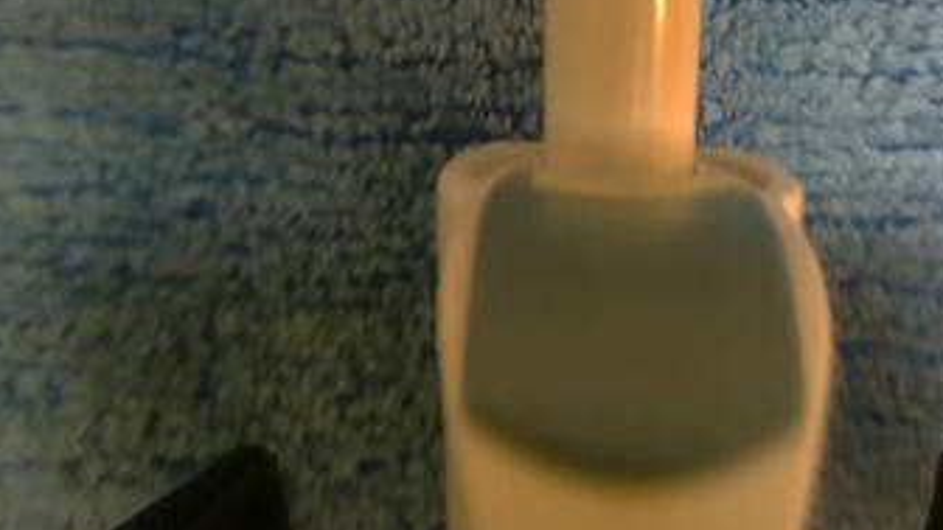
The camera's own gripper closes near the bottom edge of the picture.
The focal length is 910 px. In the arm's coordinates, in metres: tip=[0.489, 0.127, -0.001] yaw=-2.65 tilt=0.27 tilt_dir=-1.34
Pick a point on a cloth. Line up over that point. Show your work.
Cloth: at (40, 85)
Where the gripper would land: (587, 508)
Offset right in the image ≈ -0.054 m
Offset up in the image ≈ 0.045 m
Image right, in the arm's axes = (cos(yaw), sin(yaw)) = (cos(-2.65), sin(-2.65)) = (-0.882, -0.472)
Image up, in the arm's axes = (-sin(yaw), cos(yaw)) = (0.472, -0.882)
Move = offset right × image right + offset up × image up = -0.054 × (-0.882, -0.472) + 0.045 × (0.472, -0.882) = (0.069, -0.014) m
Target = tip + move = (0.489, 0.127) + (0.069, -0.014) = (0.558, 0.113) m
Distance to move = √(0.069² + (-0.014)²) = 0.070 m
Lined up to begin with (within 0.02 m)? 0.070 ≥ 0.02, so no
